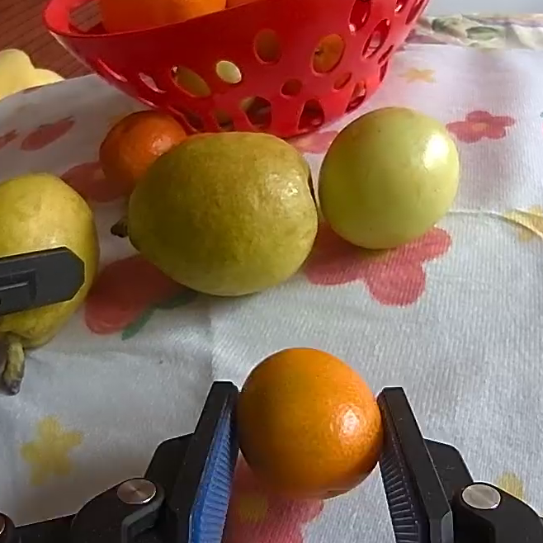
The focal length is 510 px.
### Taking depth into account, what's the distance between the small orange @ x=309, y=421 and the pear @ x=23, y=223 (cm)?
13

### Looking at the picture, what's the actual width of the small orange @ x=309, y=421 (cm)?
3

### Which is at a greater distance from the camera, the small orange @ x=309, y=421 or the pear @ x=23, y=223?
pear

